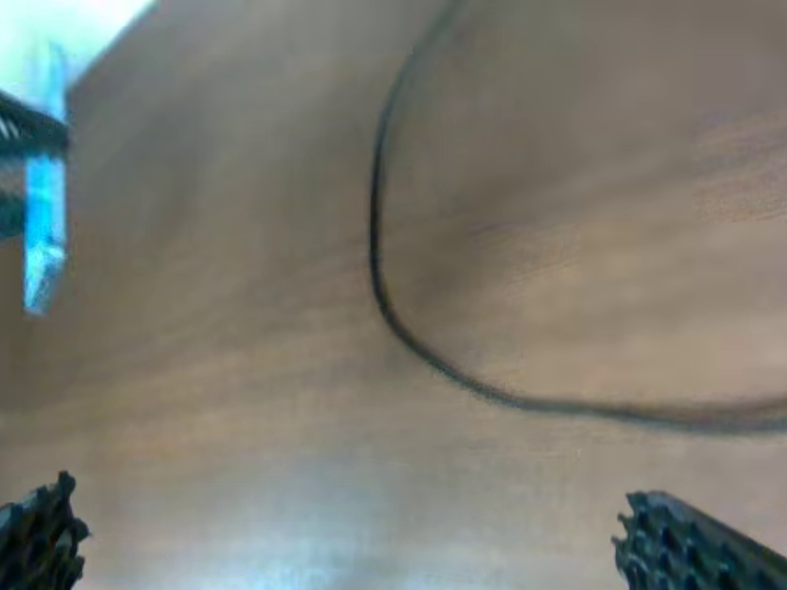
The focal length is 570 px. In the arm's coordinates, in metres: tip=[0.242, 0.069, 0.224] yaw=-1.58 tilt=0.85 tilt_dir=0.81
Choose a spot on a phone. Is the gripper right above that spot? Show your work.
Phone: pixel (42, 165)
Spot straight below the gripper: (662, 426)
Error right in the picture ≈ -0.235 m
Error up in the picture ≈ 0.129 m
Picture right, in the arm's axes = (cos(yaw), sin(yaw)) = (cos(-1.58), sin(-1.58)) = (-0.009, -1.000)
Picture up, in the arm's axes = (-sin(yaw), cos(yaw)) = (1.000, -0.009)
Move = error right × picture right + error up × picture up = -0.235 × (-0.009, -1.000) + 0.129 × (1.000, -0.009) = (0.131, 0.234) m
Target = tip + move = (0.242, 0.069) + (0.131, 0.234) = (0.373, 0.303) m
Distance to move = √(0.131² + 0.234²) = 0.268 m
Lined up (within 0.02 m)? 0.268 ≥ 0.02, so no
